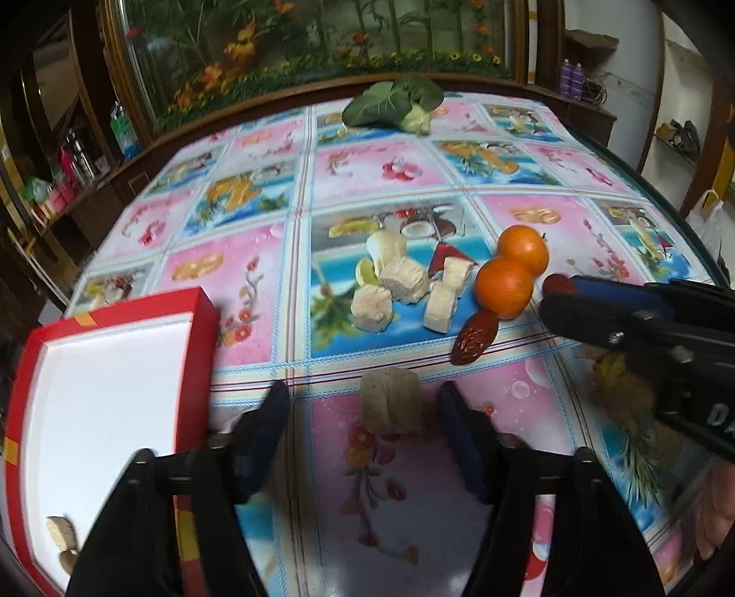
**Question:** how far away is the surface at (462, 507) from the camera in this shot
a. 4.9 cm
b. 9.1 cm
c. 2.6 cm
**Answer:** b.

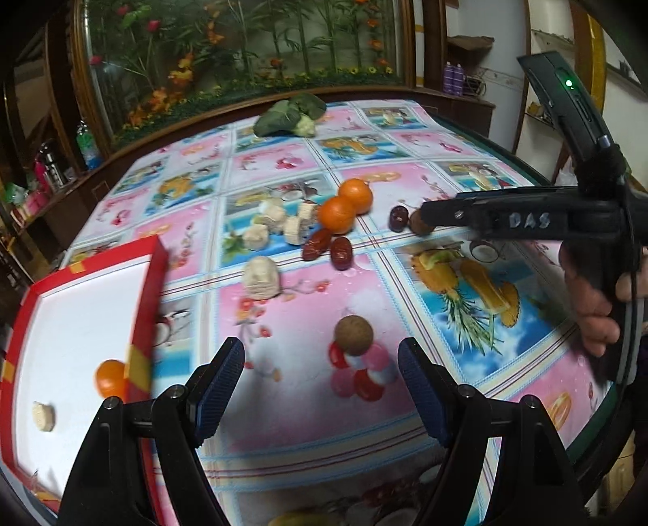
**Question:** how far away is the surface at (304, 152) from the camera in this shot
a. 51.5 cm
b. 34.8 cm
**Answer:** b.

